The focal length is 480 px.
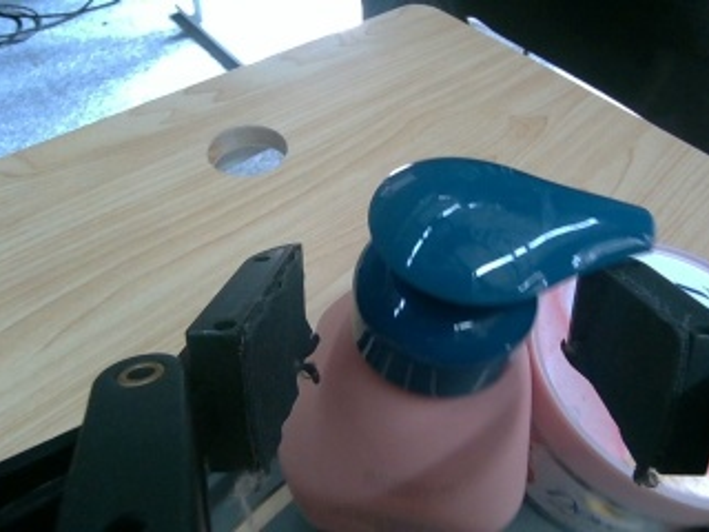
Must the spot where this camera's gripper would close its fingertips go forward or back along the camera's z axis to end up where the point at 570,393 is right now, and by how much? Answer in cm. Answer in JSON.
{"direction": "forward", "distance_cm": 2.9}

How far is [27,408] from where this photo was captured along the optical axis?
213 millimetres

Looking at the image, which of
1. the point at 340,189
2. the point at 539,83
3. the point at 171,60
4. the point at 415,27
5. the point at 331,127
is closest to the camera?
the point at 340,189

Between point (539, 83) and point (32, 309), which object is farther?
point (539, 83)

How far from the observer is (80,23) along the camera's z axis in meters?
1.619

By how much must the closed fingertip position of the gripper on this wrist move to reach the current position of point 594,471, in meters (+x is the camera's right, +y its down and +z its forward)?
(0.052, 0.053, 0.024)

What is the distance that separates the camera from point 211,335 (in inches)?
2.79

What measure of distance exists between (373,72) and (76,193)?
0.223m

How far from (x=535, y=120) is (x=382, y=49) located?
0.141 meters

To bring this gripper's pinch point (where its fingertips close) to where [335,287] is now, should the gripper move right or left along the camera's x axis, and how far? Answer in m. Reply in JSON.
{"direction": "left", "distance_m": 0.029}

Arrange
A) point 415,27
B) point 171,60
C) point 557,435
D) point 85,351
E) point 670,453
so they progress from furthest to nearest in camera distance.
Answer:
point 171,60, point 415,27, point 85,351, point 557,435, point 670,453

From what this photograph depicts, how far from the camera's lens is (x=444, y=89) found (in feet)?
1.194

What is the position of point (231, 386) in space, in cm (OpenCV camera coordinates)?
(-1.8, 1.8, 7.2)

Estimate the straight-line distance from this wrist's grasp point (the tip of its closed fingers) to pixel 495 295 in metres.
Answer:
0.040

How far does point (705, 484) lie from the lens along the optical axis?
125mm

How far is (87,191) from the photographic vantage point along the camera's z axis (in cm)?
29.2

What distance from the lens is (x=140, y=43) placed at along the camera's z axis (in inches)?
61.31

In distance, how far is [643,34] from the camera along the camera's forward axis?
100.9 centimetres

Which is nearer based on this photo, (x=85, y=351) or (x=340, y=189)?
(x=85, y=351)

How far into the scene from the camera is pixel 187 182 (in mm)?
298

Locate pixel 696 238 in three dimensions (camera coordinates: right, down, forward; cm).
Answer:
(21.0, -1.7, 27.6)

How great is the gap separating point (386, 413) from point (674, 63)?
4.006ft

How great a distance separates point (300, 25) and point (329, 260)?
1571mm

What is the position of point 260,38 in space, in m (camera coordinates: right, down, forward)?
(-0.294, -0.720, 1.551)

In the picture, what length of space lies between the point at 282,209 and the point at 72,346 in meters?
0.124

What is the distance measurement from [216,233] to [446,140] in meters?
0.164
